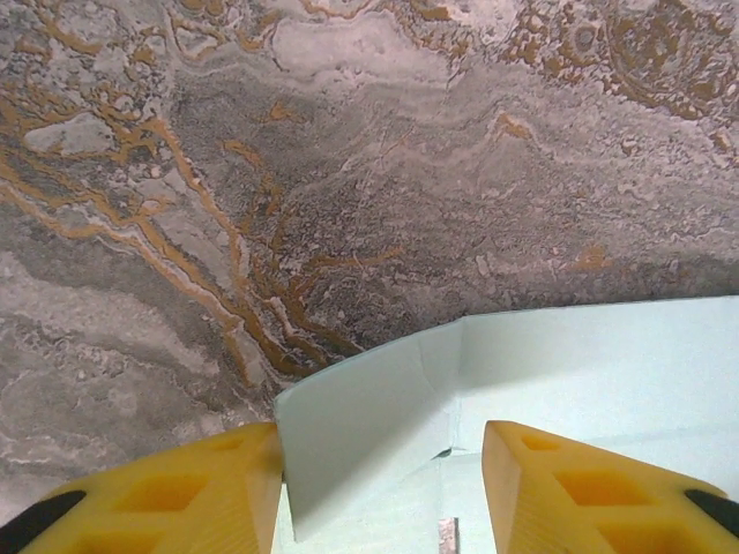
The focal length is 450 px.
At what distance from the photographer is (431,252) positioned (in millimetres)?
108

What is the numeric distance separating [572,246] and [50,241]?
0.394ft

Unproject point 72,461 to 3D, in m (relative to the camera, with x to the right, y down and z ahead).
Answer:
(-0.069, 0.042, 0.102)

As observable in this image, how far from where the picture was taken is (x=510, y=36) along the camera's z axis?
10.5 cm

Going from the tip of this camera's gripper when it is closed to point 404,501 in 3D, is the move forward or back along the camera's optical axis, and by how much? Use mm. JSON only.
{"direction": "forward", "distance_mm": 23}

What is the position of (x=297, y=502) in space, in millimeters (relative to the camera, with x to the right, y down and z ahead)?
(-16, 46, 93)

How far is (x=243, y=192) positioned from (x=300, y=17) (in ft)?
0.13

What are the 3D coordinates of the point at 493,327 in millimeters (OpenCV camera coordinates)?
(29, 12, 112)

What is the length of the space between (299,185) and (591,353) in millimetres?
85

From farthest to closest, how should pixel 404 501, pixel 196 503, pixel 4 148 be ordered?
pixel 404 501 > pixel 4 148 > pixel 196 503

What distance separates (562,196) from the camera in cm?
11.2

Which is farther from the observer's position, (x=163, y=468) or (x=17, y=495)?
(x=17, y=495)

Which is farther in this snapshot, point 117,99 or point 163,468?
point 117,99

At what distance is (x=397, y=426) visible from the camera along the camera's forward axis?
0.11 metres

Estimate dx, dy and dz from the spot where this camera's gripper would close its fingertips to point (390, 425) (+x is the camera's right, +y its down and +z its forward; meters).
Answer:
(0.002, -0.001, 0.013)

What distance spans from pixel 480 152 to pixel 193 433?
9.4 cm

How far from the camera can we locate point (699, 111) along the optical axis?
11.4 cm

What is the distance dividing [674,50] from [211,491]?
139 millimetres

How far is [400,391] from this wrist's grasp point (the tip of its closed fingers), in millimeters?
17

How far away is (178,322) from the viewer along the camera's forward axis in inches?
3.99

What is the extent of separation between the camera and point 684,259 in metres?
0.12

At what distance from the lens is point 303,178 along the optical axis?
0.333 feet

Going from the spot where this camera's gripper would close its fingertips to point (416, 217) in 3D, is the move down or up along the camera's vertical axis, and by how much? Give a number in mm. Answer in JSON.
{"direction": "up", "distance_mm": 49}

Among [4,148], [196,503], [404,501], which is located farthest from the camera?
[404,501]

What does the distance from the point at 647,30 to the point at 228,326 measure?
4.85 inches

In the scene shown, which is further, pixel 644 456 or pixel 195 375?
pixel 644 456

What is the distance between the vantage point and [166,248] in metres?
0.10
